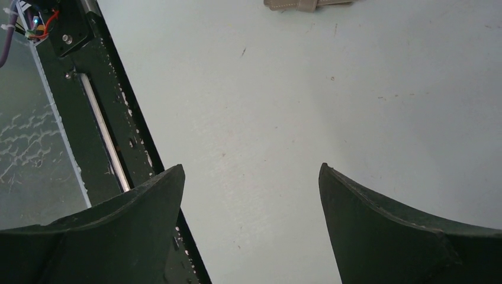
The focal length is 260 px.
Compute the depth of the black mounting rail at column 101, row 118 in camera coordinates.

37.7 cm

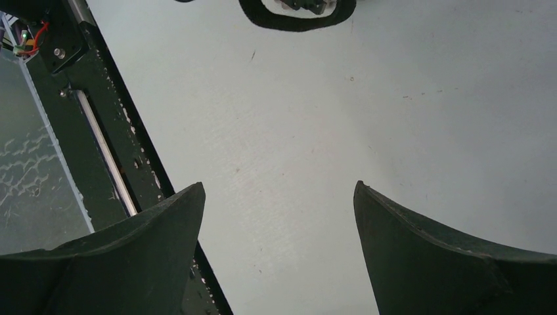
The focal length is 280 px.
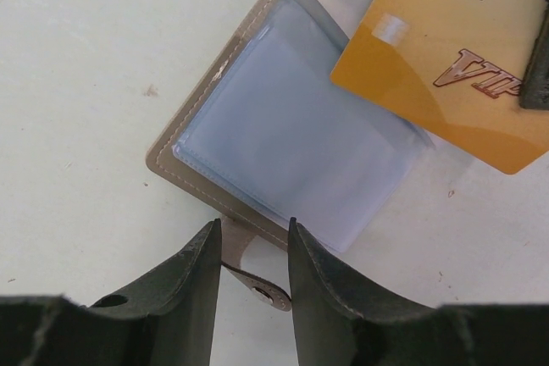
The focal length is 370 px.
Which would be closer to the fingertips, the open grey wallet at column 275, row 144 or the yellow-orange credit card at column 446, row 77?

The open grey wallet

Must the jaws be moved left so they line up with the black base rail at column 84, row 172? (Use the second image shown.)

Yes

